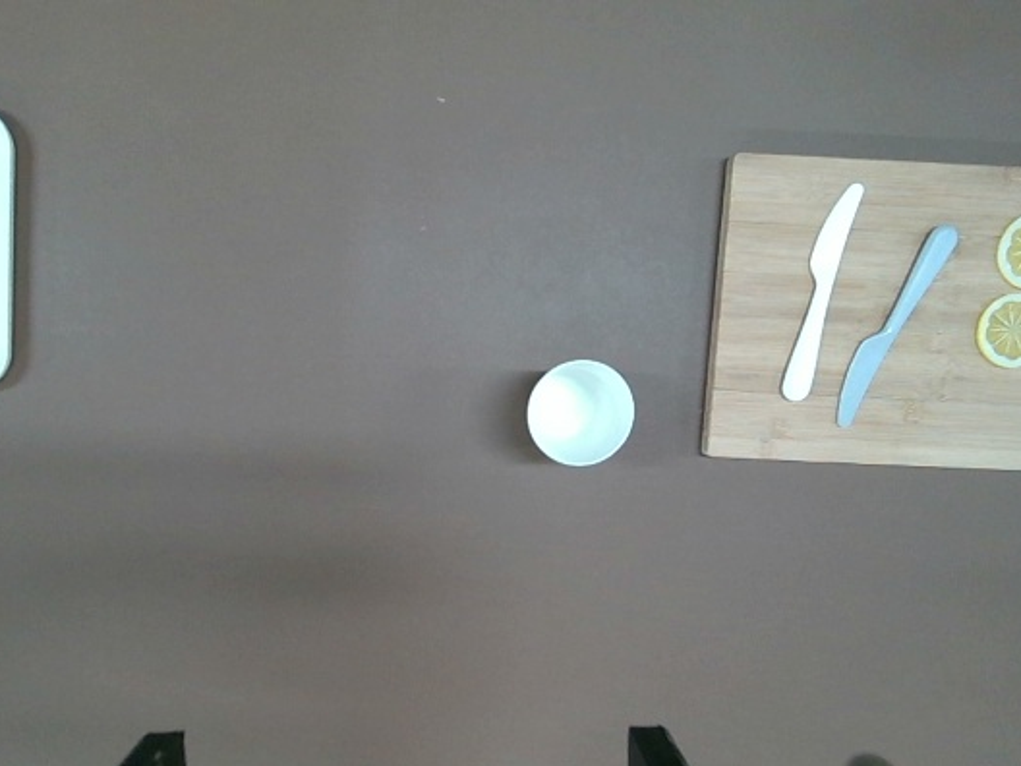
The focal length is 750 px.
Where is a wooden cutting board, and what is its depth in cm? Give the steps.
Location: (940, 407)
Endpoints: (886, 462), (900, 163)
Apparent size = √((900 − 886)² + (462 − 163)²) = 299 px
Actual size ≈ 23.6 cm
Depth = focal length × actual size / apparent size = 750 × 23.6 / 299 = 59.2 cm
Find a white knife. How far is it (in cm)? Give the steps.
Location: (828, 250)
Endpoints: (790, 400), (845, 191)
Apparent size = √((845 − 790)² + (400 − 191)²) = 216 px
Actual size ≈ 16.7 cm
Depth = focal length × actual size / apparent size = 750 × 16.7 / 216 = 58.0 cm
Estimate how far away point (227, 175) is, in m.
0.585
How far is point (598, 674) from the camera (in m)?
0.650
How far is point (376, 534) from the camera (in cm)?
62.9
